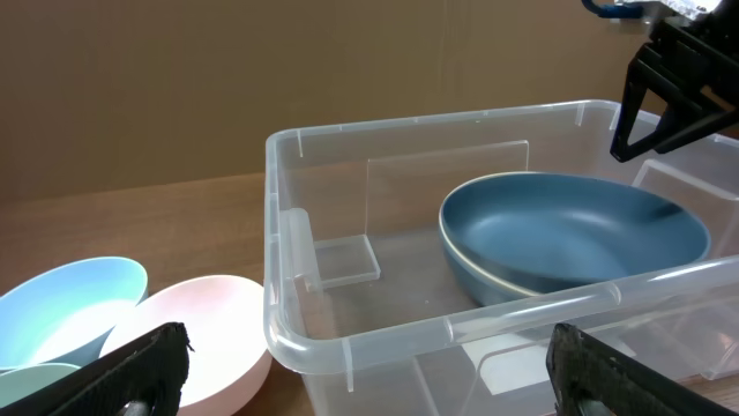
**Question:** What distance separates the surface at 693,156 from the surface at 505,251? (Unit: meters)
**Answer:** Approximately 0.187 m.

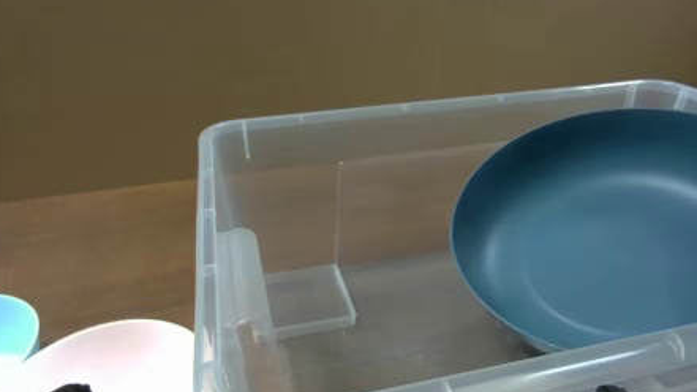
**Question:** What distance separates the surface at 628,33 from the surface at 179,147? (Unit: meters)
**Answer:** Approximately 0.567 m.

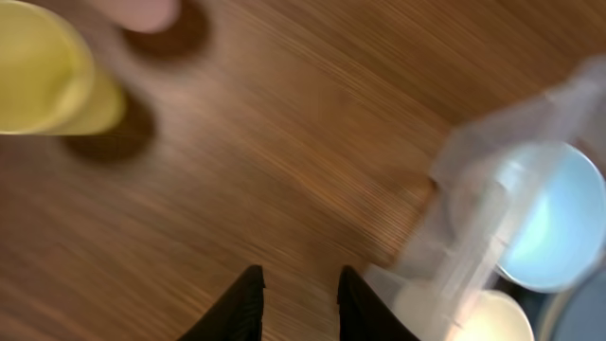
**Question:** What distance separates the surface at 580,249 from the surface at 172,54? (Unit: meters)
**Answer:** Approximately 0.399 m.

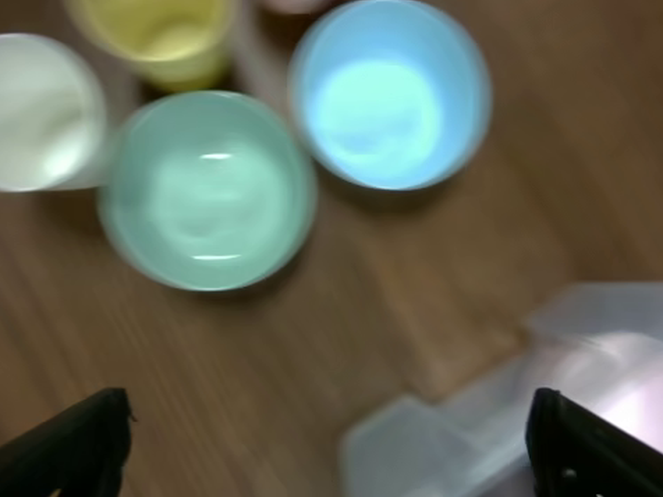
**Question:** What distance separates the surface at 236,266 from the surface at 254,414? (Unit: meters)
**Answer:** Approximately 0.106 m.

